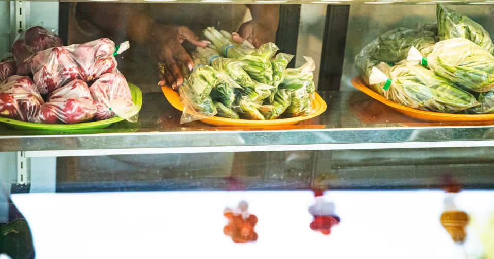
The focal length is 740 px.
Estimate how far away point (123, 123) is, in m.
1.364
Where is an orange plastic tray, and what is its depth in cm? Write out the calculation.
Location: (235, 122)
Opposite edges: (170, 103), (322, 113)
Apparent size = √((322 - 170)² + (113 - 103)²) = 152 px
Real size ≈ 29.3 cm
Distance from the camera = focal length × real size / apparent size = 740 × 29.3 / 152 = 142.6 cm
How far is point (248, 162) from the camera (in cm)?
169.6
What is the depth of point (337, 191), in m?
1.689
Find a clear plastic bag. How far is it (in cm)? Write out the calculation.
Location: (422, 89)
Opposite edges: (371, 74), (477, 104)
Apparent size = √((477 - 371)² + (104 - 74)²) = 110 px
Real size ≈ 22.0 cm
Distance from the camera = focal length × real size / apparent size = 740 × 22.0 / 110 = 148.0 cm
